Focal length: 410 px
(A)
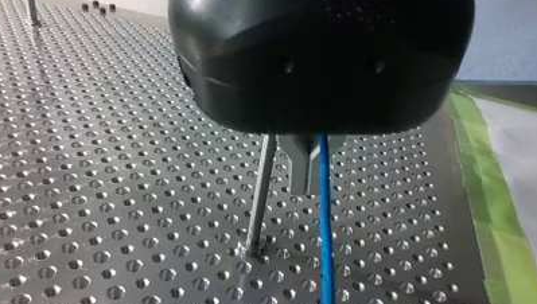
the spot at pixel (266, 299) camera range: 23.0 centimetres
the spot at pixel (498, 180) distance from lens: 38.8 centimetres
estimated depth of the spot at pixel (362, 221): 30.3 centimetres
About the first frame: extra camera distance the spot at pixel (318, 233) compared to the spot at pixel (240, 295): 5.3 centimetres
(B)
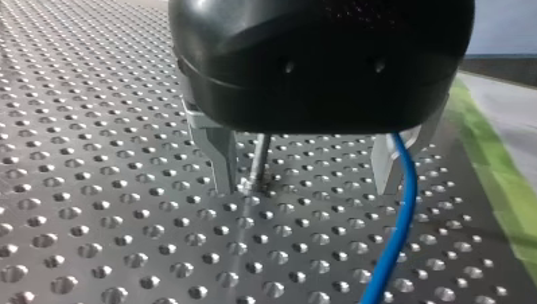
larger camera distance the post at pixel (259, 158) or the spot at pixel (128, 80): the spot at pixel (128, 80)
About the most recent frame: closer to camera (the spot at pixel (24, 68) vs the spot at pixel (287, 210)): the spot at pixel (287, 210)
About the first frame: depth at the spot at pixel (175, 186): 30.6 centimetres
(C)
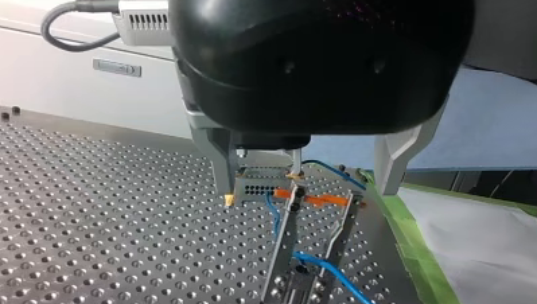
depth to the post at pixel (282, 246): 17.9 centimetres
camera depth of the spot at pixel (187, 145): 62.1 centimetres
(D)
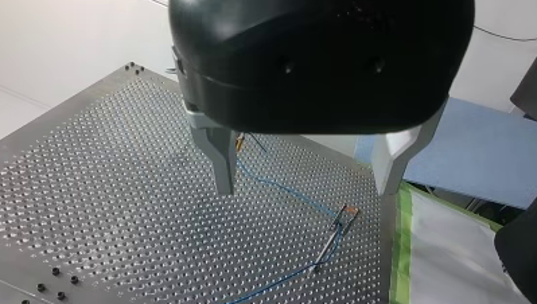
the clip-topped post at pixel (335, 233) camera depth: 83.4 centimetres
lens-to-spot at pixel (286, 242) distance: 79.9 centimetres
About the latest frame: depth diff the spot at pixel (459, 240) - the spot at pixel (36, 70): -79.8 centimetres
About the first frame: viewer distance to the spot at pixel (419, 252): 28.2 centimetres
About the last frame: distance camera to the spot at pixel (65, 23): 165.7 centimetres
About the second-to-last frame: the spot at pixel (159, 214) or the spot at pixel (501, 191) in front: the spot at pixel (159, 214)
